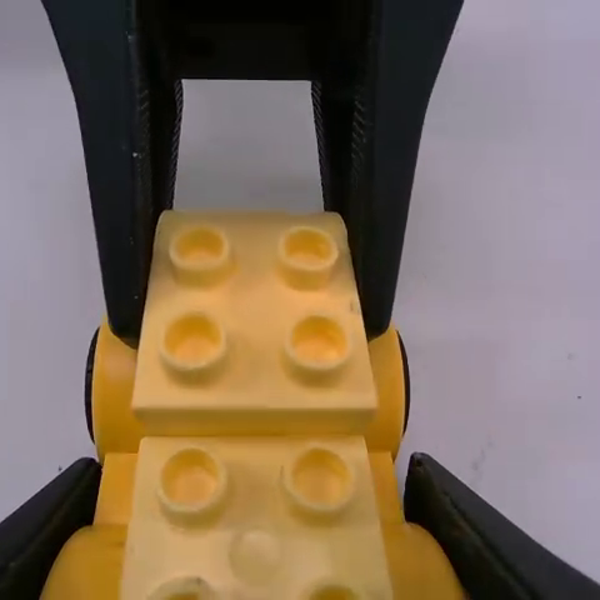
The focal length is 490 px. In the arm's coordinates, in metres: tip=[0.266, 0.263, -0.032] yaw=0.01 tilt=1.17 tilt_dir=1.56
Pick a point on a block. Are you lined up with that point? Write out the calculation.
Block: at (240, 518)
Where the gripper would land if it went straight down: (252, 485)
Offset right in the picture ≈ -0.002 m
Offset up in the picture ≈ -0.016 m
Picture right, in the arm's axes = (cos(yaw), sin(yaw)) = (cos(0.01), sin(0.01)) = (1.000, 0.010)
Picture up, in the arm's axes = (-sin(yaw), cos(yaw)) = (-0.010, 1.000)
Move = offset right × picture right + offset up × picture up = -0.002 × (1.000, 0.010) + (-0.016) × (-0.010, 1.000) = (-0.002, -0.016) m
Target = tip + move = (0.266, 0.263) + (-0.002, -0.016) = (0.264, 0.247) m
Distance to move = √((-0.002)² + (-0.016)²) = 0.016 m
Lined up (within 0.02 m)? 0.016 < 0.02, so yes
